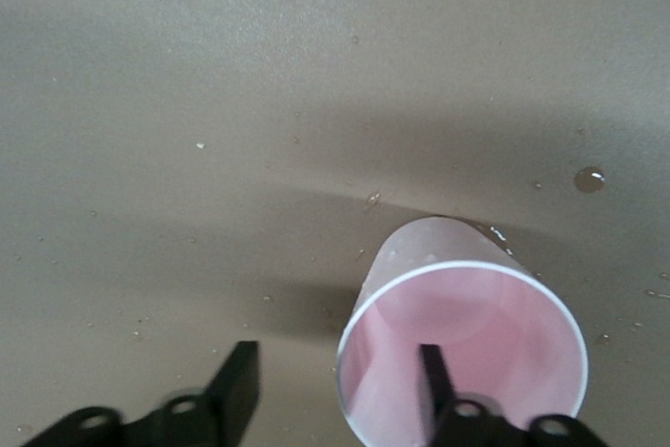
Operator: Is the pink cup leftward or rightward of the gripper?
Robot: right
Operator: How far forward, along the gripper's axis, is the pink cup from the tips of the jaws, in cm? Round it.
Robot: 5
Operator: Which direction, up or down in its own view, must the hand go to point right at the pink cup?
Robot: up
